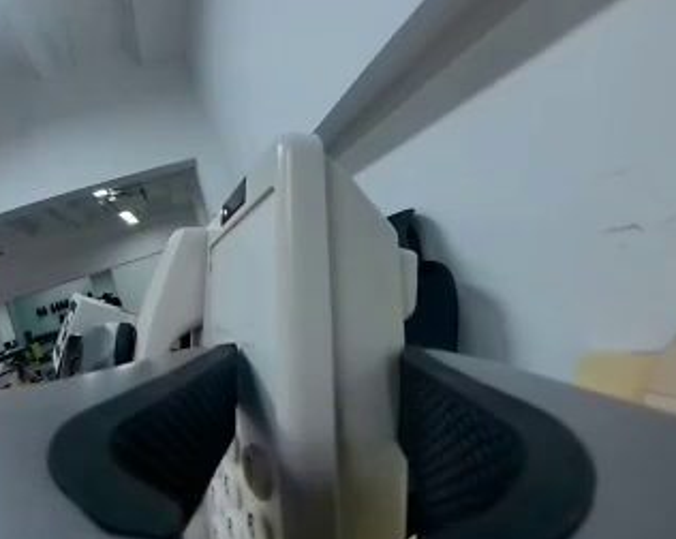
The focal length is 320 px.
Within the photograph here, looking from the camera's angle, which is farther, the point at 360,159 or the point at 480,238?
the point at 360,159

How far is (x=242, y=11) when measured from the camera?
1073mm

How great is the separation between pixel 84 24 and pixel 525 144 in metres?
3.215

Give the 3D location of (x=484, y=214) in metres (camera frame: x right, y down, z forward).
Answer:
(0.354, -0.121, 0.739)

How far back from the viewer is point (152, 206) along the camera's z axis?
651.2 centimetres

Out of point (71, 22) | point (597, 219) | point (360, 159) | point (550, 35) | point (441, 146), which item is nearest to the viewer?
point (550, 35)

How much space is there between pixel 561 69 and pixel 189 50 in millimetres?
3132

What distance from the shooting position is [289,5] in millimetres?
758

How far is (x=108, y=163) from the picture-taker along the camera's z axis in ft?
7.631

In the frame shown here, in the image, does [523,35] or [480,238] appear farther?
[480,238]

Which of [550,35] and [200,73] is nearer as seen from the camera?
[550,35]

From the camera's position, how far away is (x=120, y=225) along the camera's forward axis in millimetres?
6831

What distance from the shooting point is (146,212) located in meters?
6.459

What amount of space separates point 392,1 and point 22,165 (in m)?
3.237

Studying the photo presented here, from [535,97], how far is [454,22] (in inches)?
9.35

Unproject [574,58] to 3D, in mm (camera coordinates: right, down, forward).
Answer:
(408, -330, 401)

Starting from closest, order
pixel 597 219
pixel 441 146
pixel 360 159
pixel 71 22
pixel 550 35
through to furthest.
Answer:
1. pixel 550 35
2. pixel 597 219
3. pixel 441 146
4. pixel 360 159
5. pixel 71 22

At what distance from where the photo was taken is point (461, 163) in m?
0.731

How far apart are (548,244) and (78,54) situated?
11.960ft

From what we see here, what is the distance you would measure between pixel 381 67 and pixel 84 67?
3296 millimetres

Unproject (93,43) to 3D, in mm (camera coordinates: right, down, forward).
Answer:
(-2225, -1918, 1982)

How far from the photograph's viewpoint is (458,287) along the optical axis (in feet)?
3.043

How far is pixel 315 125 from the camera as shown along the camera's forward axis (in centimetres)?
92.5
